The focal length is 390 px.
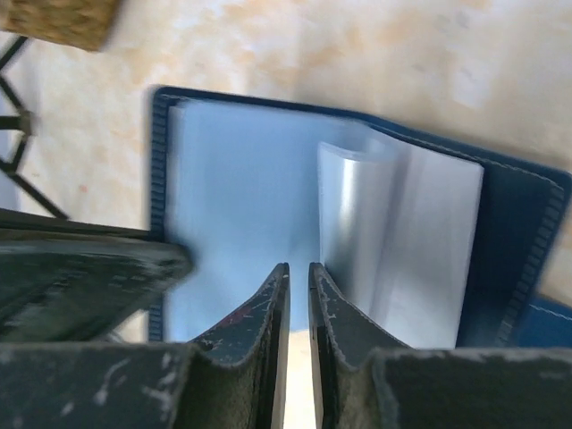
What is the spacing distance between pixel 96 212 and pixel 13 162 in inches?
4.46

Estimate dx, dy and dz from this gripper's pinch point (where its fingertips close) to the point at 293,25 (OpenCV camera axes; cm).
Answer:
(-0.2, -10.4, 1.9)

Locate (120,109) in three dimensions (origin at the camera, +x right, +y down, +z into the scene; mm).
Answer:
(-120, -76, 288)

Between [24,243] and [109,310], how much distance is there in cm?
3.6

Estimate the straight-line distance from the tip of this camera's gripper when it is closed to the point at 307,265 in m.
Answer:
0.003

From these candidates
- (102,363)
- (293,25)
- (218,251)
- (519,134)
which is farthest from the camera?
(293,25)

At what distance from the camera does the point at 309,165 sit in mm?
138

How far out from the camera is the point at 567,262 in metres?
0.112

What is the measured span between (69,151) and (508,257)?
1.242 feet

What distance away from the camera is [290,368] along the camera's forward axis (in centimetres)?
21.2

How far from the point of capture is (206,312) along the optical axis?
15.5 cm

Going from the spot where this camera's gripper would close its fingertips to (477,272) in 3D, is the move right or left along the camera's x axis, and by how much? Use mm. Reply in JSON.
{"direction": "right", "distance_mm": 57}

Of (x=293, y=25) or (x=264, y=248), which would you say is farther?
(x=293, y=25)

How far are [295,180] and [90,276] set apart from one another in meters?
0.077

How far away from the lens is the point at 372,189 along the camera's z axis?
125mm

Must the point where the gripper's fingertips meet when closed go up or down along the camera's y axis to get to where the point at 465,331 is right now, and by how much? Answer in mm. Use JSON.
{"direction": "down", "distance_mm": 18}

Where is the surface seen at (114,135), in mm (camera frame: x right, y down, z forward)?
(-129, -60, 301)

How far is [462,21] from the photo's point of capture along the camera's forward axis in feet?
0.397

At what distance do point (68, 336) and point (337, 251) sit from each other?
9.8cm

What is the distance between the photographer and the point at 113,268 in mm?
135

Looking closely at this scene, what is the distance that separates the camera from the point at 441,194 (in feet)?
0.407

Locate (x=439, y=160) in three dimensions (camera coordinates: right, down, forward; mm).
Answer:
(50, -18, 123)

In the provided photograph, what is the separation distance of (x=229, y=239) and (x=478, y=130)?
95 millimetres

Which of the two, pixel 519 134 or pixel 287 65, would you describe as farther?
pixel 287 65

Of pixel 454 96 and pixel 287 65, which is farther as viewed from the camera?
pixel 287 65

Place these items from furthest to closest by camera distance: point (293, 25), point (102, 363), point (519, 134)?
point (293, 25) → point (519, 134) → point (102, 363)

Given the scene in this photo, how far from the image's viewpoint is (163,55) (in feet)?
0.786
